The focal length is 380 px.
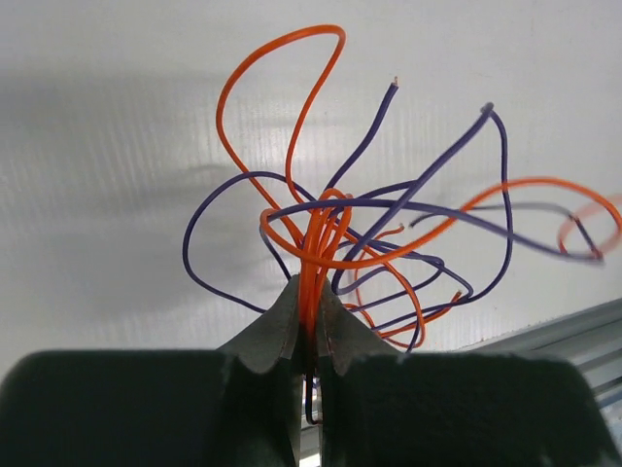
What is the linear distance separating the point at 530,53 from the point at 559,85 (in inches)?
1.25

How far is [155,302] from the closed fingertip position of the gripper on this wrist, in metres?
0.07

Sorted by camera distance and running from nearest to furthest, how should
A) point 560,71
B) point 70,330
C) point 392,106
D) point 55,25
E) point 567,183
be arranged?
point 55,25, point 70,330, point 392,106, point 560,71, point 567,183

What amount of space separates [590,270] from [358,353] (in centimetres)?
29.6

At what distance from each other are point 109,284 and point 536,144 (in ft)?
0.84

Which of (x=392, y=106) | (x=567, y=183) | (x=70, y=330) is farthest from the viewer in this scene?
(x=567, y=183)

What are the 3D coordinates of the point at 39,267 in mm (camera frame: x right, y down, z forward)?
(-106, 10, 155)

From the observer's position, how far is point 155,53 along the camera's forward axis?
0.501 feet

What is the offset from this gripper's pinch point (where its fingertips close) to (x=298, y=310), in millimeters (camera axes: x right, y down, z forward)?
(1, 2, -40)

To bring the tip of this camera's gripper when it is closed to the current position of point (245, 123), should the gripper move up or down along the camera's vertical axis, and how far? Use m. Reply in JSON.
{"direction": "up", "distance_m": 0.071}

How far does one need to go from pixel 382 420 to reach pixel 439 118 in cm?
20.5

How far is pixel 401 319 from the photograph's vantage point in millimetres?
226

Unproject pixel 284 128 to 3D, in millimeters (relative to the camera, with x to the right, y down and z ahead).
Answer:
(-7, -53, 177)

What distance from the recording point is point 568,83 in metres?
0.23

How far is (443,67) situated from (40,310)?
0.742 ft

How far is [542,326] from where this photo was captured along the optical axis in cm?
27.5

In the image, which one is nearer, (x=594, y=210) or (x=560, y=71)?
(x=560, y=71)

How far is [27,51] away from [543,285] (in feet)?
1.04

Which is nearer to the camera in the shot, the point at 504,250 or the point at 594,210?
the point at 504,250

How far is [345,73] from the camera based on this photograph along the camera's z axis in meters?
0.18

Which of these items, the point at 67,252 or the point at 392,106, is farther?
the point at 392,106

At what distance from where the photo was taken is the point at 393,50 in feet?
0.62

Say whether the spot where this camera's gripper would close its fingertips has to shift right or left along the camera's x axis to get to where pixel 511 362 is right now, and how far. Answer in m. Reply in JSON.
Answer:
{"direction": "right", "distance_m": 0.020}

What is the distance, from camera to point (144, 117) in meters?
0.16

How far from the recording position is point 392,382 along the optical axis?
3.2cm

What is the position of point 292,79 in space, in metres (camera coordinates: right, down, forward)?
(-0.003, -0.076, 0.174)

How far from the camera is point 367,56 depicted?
7.24 inches
